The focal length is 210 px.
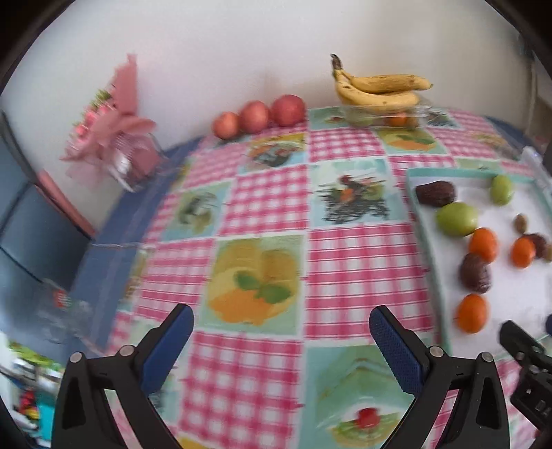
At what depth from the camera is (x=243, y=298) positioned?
22.0 centimetres

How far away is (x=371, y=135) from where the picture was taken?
1.044ft

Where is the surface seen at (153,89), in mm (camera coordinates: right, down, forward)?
(-368, -449, 413)

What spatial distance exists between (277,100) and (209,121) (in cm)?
23.4

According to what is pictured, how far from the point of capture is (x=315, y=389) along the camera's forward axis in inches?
5.87

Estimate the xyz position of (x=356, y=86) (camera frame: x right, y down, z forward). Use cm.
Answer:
(14.6, -29.9, 30.2)

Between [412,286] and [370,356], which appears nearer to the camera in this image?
[370,356]

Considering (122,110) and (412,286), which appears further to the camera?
(122,110)

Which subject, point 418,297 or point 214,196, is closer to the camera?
point 418,297

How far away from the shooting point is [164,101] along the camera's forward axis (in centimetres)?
45.0

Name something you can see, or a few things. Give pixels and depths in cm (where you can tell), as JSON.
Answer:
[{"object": "tray", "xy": [428, 221], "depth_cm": 20.2}, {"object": "clear wrap", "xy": [117, 138]}]

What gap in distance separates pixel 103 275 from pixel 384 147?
1.910 ft

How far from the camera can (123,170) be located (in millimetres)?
356

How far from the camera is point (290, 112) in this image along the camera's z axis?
384mm

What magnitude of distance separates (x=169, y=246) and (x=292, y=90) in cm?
44.7

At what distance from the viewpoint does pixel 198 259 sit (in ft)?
0.88

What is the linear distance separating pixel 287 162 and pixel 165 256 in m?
0.25

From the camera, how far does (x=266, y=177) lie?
12.69 inches
